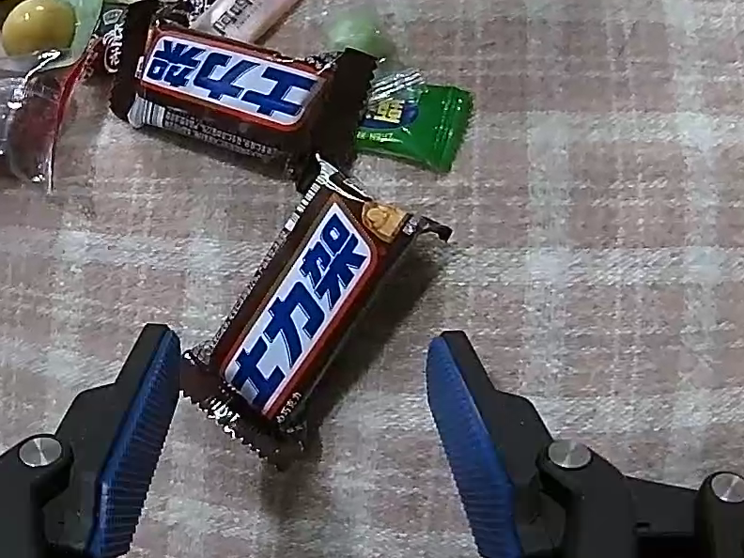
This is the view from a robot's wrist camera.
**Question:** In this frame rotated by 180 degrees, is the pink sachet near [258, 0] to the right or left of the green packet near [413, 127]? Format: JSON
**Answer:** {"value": "right"}

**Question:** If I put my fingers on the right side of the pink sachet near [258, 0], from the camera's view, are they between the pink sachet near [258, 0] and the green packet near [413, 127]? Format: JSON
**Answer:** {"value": "yes"}

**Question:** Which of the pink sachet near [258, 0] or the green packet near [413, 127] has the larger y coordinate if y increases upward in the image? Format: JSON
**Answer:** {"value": "the pink sachet"}

